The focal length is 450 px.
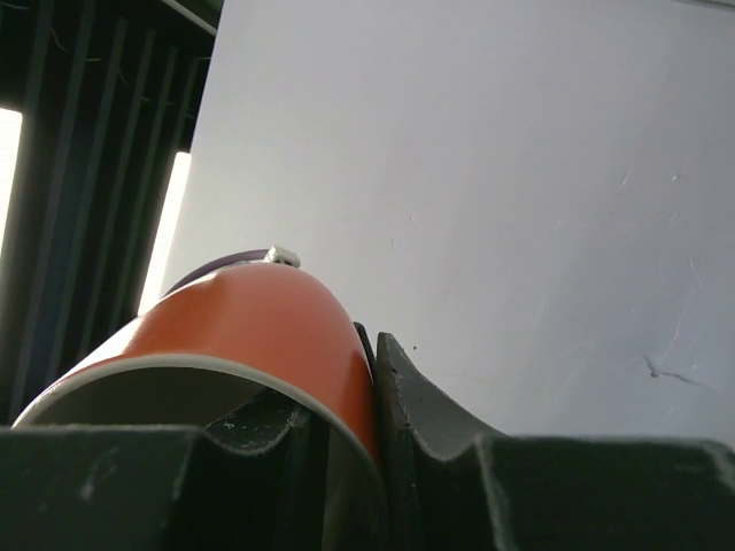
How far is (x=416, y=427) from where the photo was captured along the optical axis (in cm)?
7.4

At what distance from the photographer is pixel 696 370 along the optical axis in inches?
23.79

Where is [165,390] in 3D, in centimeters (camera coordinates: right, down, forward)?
(-5.9, 3.3, 13.1)

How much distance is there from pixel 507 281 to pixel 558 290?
0.073 meters

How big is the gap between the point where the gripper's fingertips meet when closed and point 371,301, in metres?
0.580

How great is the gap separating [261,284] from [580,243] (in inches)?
23.50

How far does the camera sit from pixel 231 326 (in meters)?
0.102

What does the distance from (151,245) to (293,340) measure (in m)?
2.540

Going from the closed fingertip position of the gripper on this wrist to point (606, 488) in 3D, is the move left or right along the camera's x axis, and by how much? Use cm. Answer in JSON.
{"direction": "right", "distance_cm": 2.0}

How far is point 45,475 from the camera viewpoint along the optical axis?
0.103 feet

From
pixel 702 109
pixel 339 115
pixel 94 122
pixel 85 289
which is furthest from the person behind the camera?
pixel 85 289

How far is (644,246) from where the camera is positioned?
60.2cm

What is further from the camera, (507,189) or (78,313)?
(78,313)

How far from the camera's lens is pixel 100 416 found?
0.115 meters

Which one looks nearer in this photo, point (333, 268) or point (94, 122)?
point (333, 268)

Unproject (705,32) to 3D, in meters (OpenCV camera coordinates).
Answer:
(0.415, -0.303, 0.547)

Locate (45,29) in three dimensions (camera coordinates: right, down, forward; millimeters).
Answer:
(-1092, -848, 1510)

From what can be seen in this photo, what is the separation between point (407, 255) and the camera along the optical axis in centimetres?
70.1

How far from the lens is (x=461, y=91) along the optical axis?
642 mm

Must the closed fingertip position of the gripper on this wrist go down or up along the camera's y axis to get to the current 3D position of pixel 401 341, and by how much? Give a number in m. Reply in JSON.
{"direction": "down", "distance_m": 0.080}

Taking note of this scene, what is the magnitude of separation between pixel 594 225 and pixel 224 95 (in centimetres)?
61.6

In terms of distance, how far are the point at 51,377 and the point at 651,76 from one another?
8.095 ft

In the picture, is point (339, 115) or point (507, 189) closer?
point (507, 189)

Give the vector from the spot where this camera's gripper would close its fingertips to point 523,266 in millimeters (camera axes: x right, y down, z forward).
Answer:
(230, -38, 504)

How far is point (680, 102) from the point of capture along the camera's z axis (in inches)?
22.28

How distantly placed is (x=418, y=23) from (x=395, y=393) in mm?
681

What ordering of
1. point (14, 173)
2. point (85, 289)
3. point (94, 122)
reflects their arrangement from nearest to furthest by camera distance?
point (14, 173)
point (94, 122)
point (85, 289)
